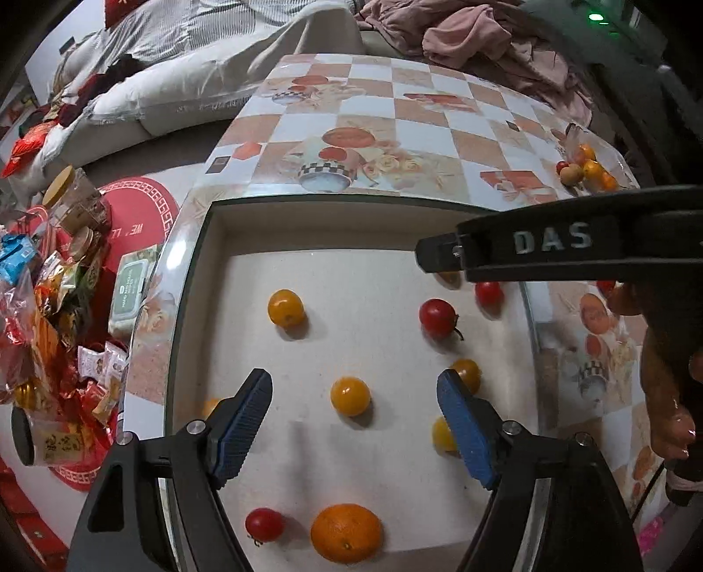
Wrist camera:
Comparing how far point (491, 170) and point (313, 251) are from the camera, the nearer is point (313, 251).
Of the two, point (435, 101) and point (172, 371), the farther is point (435, 101).
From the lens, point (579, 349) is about 6.7 inches away.
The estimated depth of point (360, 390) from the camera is 5.4 inches.
